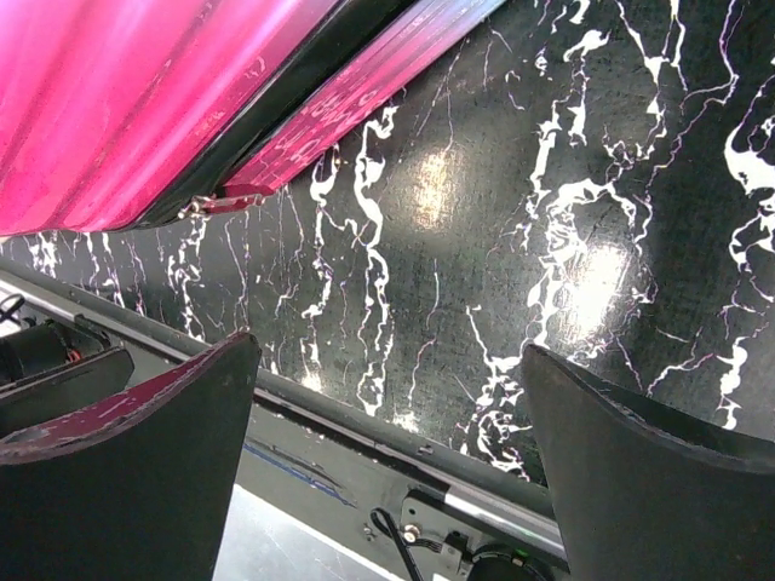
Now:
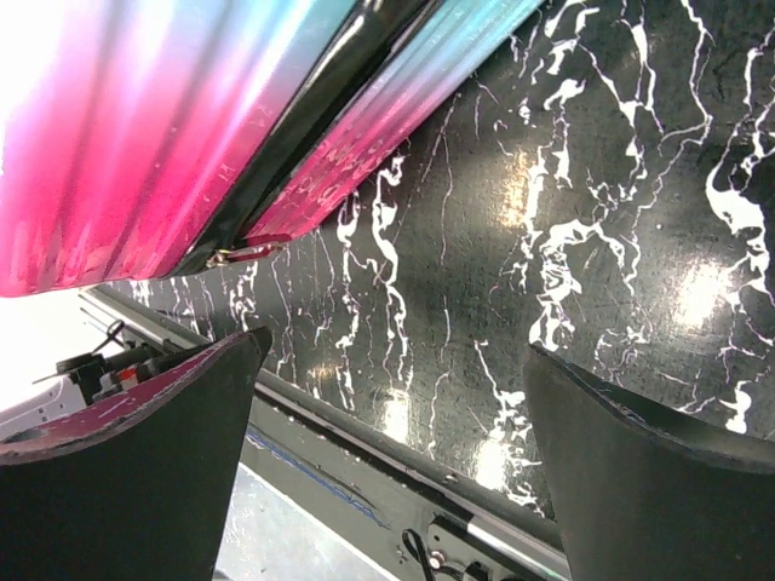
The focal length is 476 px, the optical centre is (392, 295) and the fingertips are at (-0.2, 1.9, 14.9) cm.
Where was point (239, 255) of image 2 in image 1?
[213, 206]
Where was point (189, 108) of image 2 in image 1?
out of view
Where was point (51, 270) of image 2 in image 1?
out of view
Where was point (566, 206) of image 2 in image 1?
[578, 164]
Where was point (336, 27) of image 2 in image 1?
out of view
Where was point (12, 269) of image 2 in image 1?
out of view
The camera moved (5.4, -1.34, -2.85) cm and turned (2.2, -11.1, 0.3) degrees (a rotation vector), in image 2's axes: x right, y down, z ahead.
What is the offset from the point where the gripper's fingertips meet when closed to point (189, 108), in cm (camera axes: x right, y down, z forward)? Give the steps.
In image 1: out of view, so can't triangulate
Estimated depth ≈ 17.4 cm
Right of the camera = (x - centre x) · depth / focal length = (189 - 392) · 17.4 / 476 = -7.4 cm
Down from the camera = (y - centre y) · depth / focal length = (108 - 295) · 17.4 / 476 = -6.8 cm
Offset = (right, down, depth) - fingertips = (-7.4, -6.8, 17.4) - (-0.2, 1.9, 14.9) = (-7.2, -8.7, 2.5) cm
Is that point where the fingertips would close? no
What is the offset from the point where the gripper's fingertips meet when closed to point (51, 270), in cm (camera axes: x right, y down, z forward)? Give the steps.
In image 1: out of view, so can't triangulate
Estimated depth ≈ 23.7 cm
Right of the camera ≈ -17.2 cm
Down from the camera ≈ -1.3 cm
Offset = (right, down, depth) - fingertips = (-17.2, -1.3, 23.7) - (-0.2, 1.9, 14.9) = (-17.0, -3.2, 8.8) cm
Is that point where the fingertips would close? no
